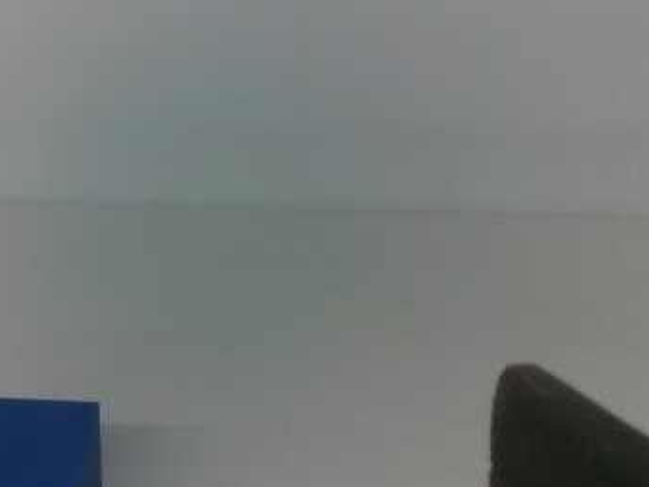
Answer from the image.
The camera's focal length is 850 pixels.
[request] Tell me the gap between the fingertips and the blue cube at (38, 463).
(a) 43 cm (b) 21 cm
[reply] b
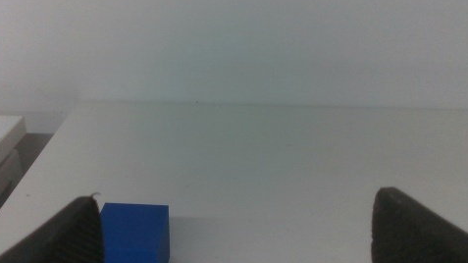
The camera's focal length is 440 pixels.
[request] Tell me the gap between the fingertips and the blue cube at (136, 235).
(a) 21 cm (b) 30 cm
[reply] a
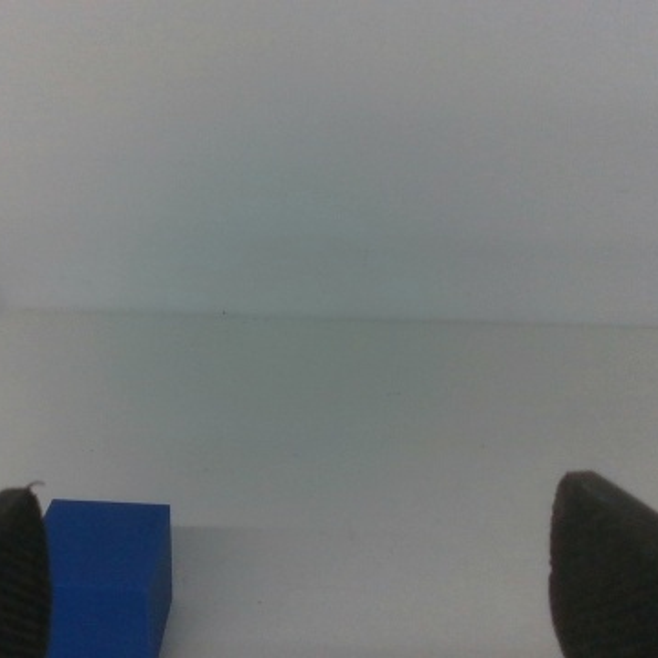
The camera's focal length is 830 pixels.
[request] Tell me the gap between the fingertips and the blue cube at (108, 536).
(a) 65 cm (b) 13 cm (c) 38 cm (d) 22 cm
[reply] d
